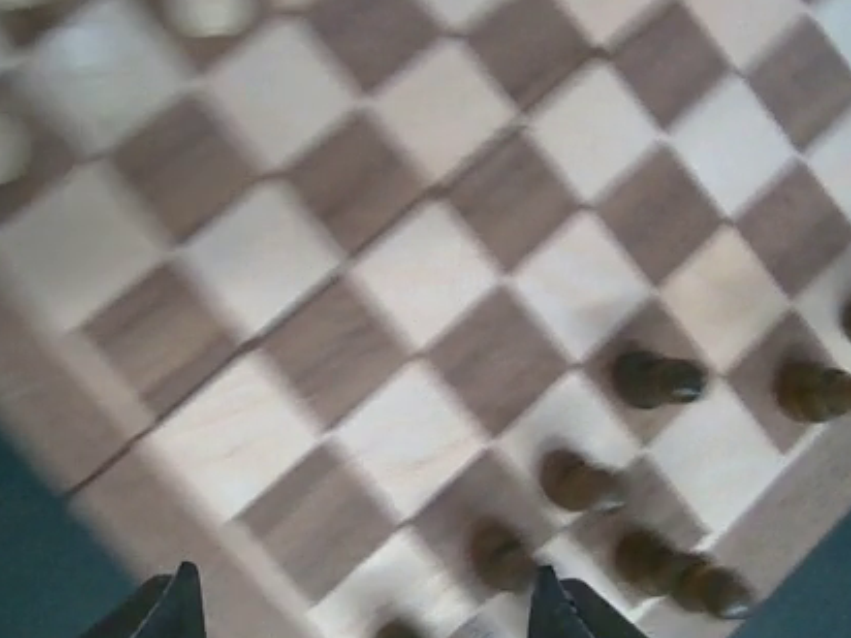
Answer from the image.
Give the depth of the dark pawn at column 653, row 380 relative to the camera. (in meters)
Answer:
0.199 m
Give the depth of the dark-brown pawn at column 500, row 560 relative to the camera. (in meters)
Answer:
0.200 m
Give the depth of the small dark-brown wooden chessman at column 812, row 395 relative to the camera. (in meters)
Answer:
0.213 m
